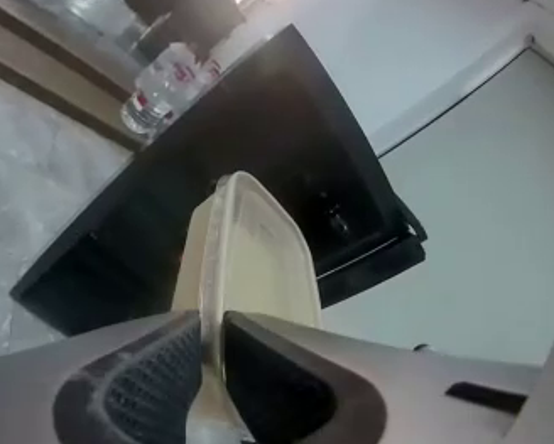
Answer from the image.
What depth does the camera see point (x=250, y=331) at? 0.10 m
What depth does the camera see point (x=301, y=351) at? 0.08 m
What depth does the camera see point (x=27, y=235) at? 0.75 m
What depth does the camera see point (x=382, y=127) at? 1.48 m
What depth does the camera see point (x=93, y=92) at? 1.31 m
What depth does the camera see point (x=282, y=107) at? 0.32 m
